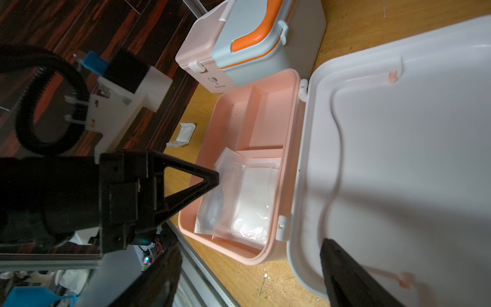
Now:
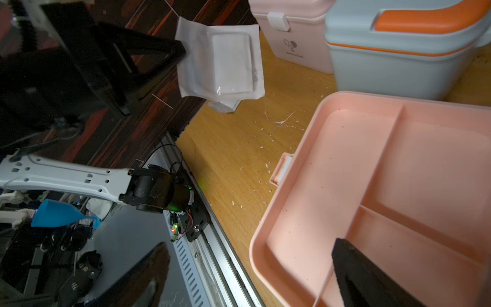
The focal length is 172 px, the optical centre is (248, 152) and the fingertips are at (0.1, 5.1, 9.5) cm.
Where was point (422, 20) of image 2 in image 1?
[248, 39]
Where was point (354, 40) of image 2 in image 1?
[228, 62]
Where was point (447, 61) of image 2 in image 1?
[274, 56]
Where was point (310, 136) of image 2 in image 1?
[214, 129]
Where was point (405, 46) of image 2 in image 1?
[249, 55]
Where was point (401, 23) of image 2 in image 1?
[241, 44]
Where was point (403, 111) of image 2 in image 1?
[254, 89]
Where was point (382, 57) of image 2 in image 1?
[246, 66]
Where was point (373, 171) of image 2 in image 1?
[242, 129]
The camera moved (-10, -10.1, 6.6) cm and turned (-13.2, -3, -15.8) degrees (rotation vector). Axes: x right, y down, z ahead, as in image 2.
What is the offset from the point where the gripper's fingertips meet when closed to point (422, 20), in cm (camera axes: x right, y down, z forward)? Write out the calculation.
Same point in image 1: (248, 39)
Lens distortion: small
Corrected for the turn = (248, 39) rotated by (13.2, 3, 15.8) degrees = (302, -23)
Parallax in x = 302 − 422 = -120 px
Pixels from centre = 302 − 248 = 54 px
Depth = (focal length × move right − pixels from centre × move ahead) ÷ parallax = (172 × (-10) − 54 × 6.6) ÷ (-120) = (-1720 − 356.4) ÷ (-120) = -2076.4 ÷ (-120) = 17.3 cm
Right of the camera ≈ 17.5 cm
Down from the camera ≈ -12.5 cm
Offset = (right, down, depth) − fingertips = (17.5, -12.5, 17.3) − (0.1, 5.1, 9.5) = (17.4, -17.6, 7.8) cm
If I closed now, would that point be between the fingertips? no
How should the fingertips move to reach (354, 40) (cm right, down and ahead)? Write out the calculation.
Same point in image 1: (228, 62)
Lens distortion: small
Corrected for the turn = (228, 62) rotated by (13.2, 3, 15.8) degrees = (270, 3)
Parallax in x = 270 − 354 = -84 px
Pixels from centre = 270 − 248 = 22 px
Depth = (focal length × move right − pixels from centre × move ahead) ÷ parallax = (172 × (-10) − 22 × 6.6) ÷ (-84) = (-1720 − 145.2) ÷ (-84) = -1865.2 ÷ (-84) = 22.2 cm
Right of the camera ≈ 13.7 cm
Down from the camera ≈ -13.5 cm
Offset = (right, down, depth) − fingertips = (13.7, -13.5, 22.2) − (0.1, 5.1, 9.5) = (13.6, -18.6, 12.7) cm
If I closed now, would that point be between the fingertips? no
